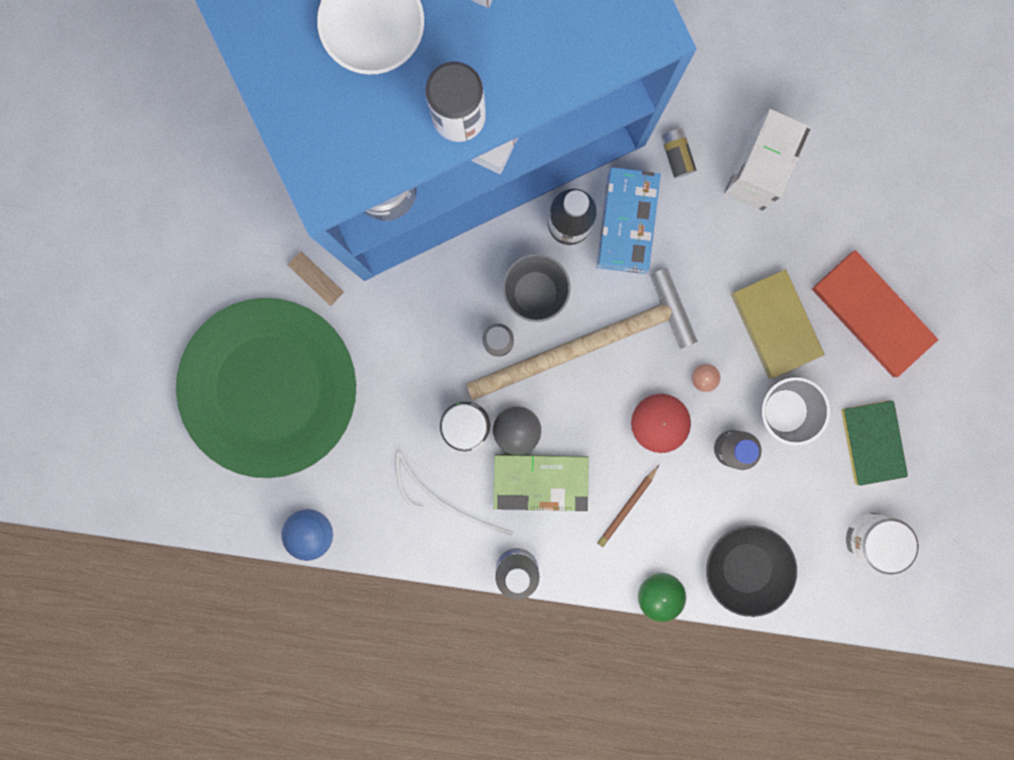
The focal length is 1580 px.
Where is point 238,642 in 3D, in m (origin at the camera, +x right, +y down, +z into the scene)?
(-0.509, 0.498, 2.993)

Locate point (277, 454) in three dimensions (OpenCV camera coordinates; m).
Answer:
(-0.313, 0.102, 2.163)

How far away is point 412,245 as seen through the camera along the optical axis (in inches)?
85.09

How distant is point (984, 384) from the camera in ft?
7.131

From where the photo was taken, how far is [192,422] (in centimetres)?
215.8

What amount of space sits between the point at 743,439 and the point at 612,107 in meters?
0.478

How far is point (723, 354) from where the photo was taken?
2.175 meters

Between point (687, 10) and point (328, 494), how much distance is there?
0.831 m

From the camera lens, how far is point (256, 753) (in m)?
2.990

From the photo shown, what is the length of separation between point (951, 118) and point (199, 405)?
1.105 metres

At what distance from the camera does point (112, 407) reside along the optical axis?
7.137ft

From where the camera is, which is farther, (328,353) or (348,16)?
(328,353)

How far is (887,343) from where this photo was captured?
84.37 inches

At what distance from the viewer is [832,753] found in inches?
117.66

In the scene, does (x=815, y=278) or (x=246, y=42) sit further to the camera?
(x=815, y=278)

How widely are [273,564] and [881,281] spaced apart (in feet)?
4.474

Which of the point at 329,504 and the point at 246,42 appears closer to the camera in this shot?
the point at 246,42

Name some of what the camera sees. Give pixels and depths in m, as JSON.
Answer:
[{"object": "bottle", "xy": [498, 339], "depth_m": 2.062}, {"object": "sponge", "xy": [874, 442], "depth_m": 2.148}]
